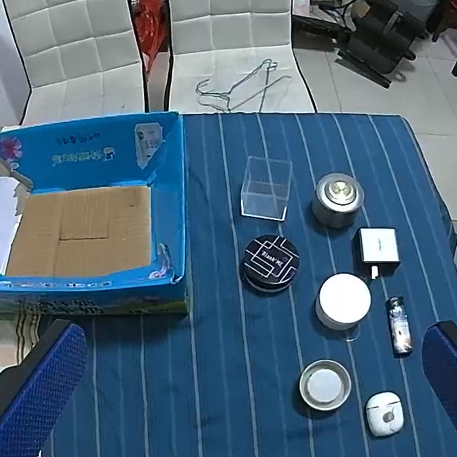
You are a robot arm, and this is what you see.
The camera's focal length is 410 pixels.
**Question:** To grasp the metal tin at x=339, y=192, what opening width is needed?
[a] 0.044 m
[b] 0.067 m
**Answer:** [b]

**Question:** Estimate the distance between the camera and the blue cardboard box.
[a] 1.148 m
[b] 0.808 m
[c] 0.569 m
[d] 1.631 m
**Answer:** [c]

